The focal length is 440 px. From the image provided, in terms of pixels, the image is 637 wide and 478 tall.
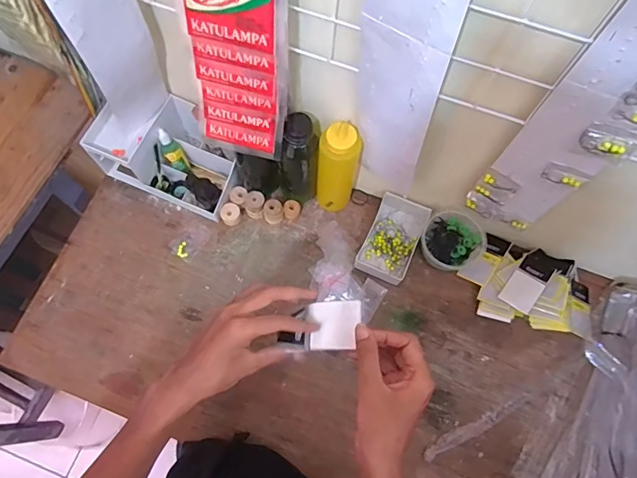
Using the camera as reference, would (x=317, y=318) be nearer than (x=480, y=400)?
Yes

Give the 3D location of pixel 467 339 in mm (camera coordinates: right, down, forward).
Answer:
(240, 163, 703)

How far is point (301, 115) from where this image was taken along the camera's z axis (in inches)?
24.56

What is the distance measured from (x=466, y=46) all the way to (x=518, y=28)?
0.053 metres

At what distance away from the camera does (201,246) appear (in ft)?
2.456

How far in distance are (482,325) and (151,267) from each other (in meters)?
0.556

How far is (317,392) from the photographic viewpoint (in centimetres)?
66.3

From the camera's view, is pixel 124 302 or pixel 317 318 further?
pixel 124 302

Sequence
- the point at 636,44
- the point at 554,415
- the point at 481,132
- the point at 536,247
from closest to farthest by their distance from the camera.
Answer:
the point at 636,44 < the point at 481,132 < the point at 554,415 < the point at 536,247

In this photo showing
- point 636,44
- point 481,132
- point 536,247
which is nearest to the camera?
point 636,44

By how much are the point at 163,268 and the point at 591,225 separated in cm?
66.7

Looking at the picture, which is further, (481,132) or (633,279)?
(633,279)

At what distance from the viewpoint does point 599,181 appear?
588 millimetres

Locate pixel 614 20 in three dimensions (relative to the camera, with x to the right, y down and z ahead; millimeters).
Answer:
(235, -171, 373)

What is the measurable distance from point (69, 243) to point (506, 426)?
763 millimetres

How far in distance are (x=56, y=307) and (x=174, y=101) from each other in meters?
0.396

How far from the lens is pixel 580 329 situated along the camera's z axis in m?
0.688

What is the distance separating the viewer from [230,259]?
29.32 inches

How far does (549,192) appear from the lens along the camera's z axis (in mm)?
569

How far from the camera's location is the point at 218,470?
51.5 centimetres

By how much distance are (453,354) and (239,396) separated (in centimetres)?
34.5

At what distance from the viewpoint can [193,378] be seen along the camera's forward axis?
41.1 centimetres

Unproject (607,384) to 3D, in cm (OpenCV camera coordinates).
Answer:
(42.8, 21.8, 64.8)
